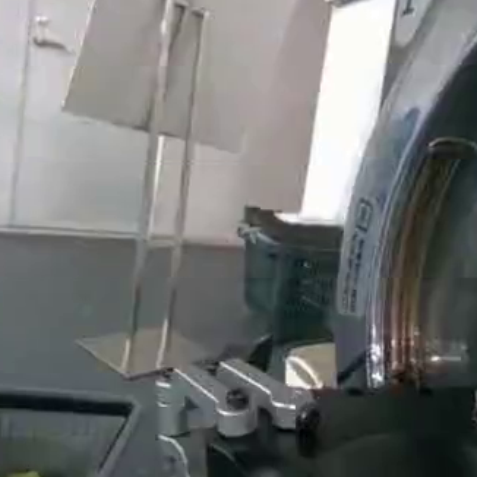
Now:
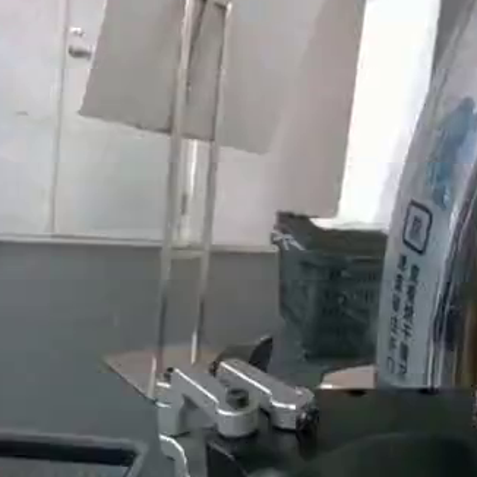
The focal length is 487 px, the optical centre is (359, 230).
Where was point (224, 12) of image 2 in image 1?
[201, 20]
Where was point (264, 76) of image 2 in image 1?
[236, 81]
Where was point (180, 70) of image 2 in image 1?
[159, 74]
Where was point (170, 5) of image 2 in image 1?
[151, 10]
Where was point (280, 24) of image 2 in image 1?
[251, 33]
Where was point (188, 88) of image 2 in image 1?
[165, 90]
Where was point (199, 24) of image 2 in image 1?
[177, 32]
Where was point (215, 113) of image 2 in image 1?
[191, 113]
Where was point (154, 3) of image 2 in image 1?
[136, 12]
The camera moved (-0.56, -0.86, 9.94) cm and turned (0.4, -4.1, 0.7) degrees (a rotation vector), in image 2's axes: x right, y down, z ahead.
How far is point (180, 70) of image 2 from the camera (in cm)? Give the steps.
Match in image 1: (159, 74)
Lens distortion: small
Corrected for the turn = (159, 74) rotated by (-0.4, 4.1, -0.7) degrees = (197, 84)
Disparity in x = 197 - 180 = 17 px
Pixels from centre = 197 - 359 = -162 px
Depth = (focal length * move right - pixels from centre * move ahead) / disparity = (487 * (-0.56) - (-162) * 9.94) / 17 = (-272.72 - (-1610.28)) / 17 = 1337.56 / 17 = 78.7 cm
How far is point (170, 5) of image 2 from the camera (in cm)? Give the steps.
Match in image 1: (151, 10)
Lens distortion: small
Corrected for the turn = (151, 10) rotated by (-0.4, 4.1, -0.7) degrees = (189, 22)
Disparity in x = 189 - 170 = 19 px
Pixels from centre = 189 - 359 = -170 px
Depth = (focal length * move right - pixels from centre * move ahead) / disparity = (487 * (-0.56) - (-170) * 9.94) / 19 = (-272.72 - (-1689.8)) / 19 = 1417.08 / 19 = 74.6 cm
